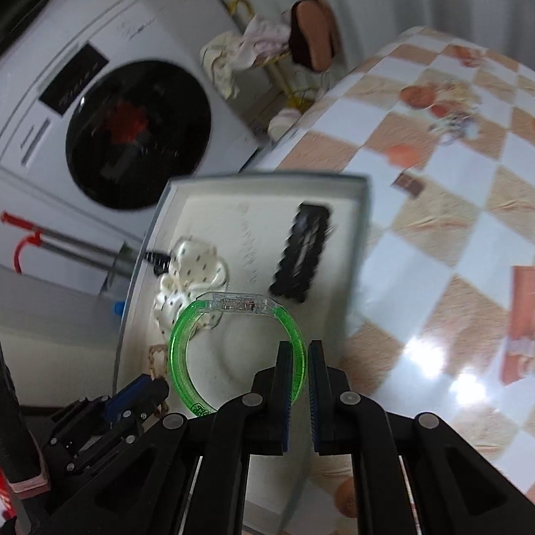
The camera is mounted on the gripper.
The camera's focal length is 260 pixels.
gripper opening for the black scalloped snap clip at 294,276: 3 cm
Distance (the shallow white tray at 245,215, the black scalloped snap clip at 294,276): 9 cm
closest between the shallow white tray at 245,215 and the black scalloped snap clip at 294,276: The black scalloped snap clip
